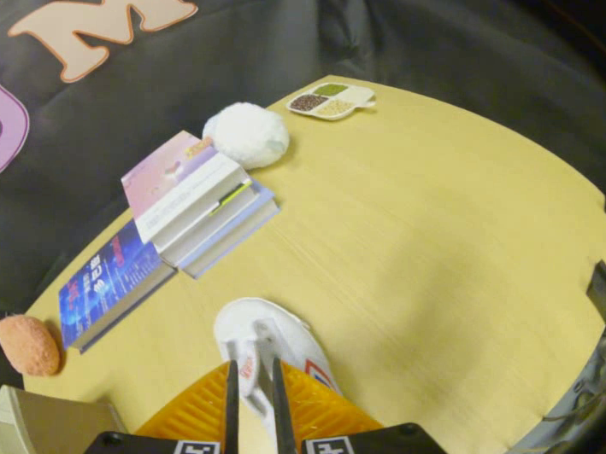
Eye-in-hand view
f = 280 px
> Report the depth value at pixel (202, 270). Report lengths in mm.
~372 millimeters
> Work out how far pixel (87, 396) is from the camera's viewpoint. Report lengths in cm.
~25.9 centimeters
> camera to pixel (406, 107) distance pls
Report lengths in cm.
~50.7 centimeters
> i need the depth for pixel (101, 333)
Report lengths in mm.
~337 millimeters
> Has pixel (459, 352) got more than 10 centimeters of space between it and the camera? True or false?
True
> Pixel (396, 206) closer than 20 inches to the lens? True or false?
True
